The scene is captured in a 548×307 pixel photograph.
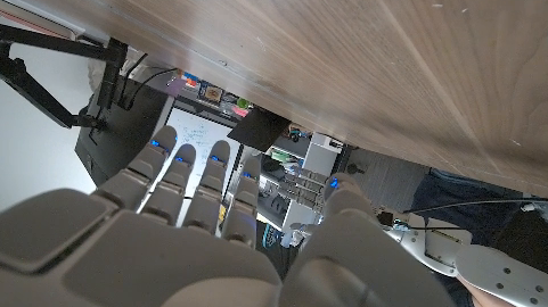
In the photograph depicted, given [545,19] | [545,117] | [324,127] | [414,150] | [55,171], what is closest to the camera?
[545,19]

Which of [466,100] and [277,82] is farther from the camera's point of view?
[277,82]

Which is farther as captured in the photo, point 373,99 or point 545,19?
point 373,99

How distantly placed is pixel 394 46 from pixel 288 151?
7.937 ft

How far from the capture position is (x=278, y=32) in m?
0.27

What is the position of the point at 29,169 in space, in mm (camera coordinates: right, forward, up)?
(-1957, 1799, -120)

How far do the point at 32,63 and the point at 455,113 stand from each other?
252.7cm

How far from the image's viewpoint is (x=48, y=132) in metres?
1.84

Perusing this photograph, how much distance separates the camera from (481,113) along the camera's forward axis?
0.32 metres

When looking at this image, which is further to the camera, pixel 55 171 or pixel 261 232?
pixel 261 232

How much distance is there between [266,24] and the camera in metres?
0.26

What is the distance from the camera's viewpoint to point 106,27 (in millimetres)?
494

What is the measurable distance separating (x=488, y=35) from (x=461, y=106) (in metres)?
0.15

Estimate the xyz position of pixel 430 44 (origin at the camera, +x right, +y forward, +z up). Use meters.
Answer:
(0.117, 0.211, 0.076)

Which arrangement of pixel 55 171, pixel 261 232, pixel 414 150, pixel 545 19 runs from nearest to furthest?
pixel 545 19 → pixel 414 150 → pixel 55 171 → pixel 261 232

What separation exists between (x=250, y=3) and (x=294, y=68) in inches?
5.83

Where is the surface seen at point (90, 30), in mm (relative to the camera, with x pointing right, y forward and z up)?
(-443, 574, 275)

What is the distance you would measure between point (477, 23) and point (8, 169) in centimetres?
266.8

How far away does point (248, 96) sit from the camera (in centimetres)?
77.4

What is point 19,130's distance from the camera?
1.73 metres

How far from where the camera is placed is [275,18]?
0.24m

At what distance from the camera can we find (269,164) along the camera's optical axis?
2.94 meters

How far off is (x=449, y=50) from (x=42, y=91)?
0.87m
